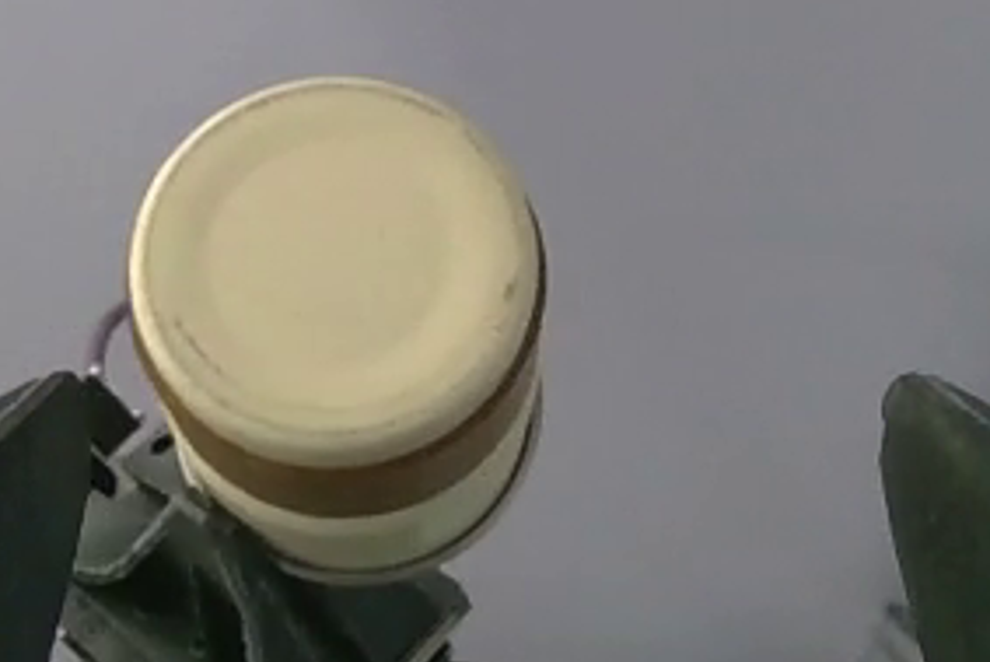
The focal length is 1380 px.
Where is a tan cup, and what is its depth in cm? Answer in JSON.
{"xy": [334, 257], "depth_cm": 23.0}
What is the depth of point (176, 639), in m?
0.34
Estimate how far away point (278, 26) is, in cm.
73.5
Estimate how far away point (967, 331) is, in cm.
84.4
